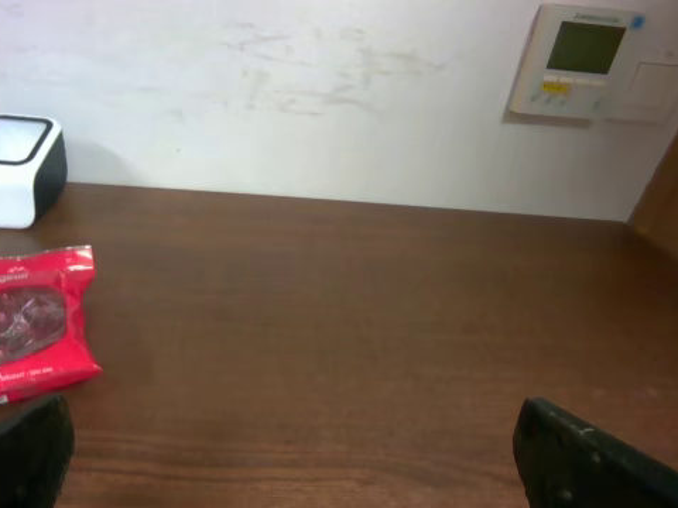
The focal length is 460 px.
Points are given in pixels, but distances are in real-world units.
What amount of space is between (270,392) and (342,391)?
0.170 feet

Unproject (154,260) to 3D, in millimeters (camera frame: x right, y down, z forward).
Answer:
(-185, 6, 444)

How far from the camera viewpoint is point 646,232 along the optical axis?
2.355 feet

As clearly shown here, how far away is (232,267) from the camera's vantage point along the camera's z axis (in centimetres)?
45.4

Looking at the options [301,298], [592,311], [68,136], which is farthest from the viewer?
[68,136]

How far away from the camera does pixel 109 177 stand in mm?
587

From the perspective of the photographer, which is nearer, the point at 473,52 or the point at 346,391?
the point at 346,391

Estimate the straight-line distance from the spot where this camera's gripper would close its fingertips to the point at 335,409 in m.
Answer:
0.23

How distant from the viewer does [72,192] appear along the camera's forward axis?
549 mm

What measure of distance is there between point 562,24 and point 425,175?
24.1 centimetres

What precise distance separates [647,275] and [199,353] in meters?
0.54

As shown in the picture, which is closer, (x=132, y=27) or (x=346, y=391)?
(x=346, y=391)

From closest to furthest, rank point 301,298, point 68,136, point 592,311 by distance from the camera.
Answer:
point 301,298
point 592,311
point 68,136

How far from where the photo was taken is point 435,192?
0.68 meters

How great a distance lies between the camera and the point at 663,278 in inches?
22.99

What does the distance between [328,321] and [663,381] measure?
280 millimetres

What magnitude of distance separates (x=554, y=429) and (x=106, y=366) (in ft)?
1.02

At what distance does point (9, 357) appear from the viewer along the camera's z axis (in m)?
0.27

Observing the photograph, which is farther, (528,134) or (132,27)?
(528,134)

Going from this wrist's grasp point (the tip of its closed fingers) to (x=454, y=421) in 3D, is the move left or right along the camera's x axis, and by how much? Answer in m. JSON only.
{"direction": "right", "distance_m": 0.089}

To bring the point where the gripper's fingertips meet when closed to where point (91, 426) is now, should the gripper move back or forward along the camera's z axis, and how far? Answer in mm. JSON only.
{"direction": "forward", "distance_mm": 173}

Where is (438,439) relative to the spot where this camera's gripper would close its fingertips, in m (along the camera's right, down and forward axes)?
(0.075, 0.088, 0.215)

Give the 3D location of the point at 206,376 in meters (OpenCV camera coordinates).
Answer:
(-0.095, 0.088, 0.321)

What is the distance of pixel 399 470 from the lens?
28.2 centimetres

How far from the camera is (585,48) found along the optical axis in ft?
1.99

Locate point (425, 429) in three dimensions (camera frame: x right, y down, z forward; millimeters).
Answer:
(57, 118, 315)

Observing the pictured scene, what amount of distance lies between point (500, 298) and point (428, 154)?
0.812ft
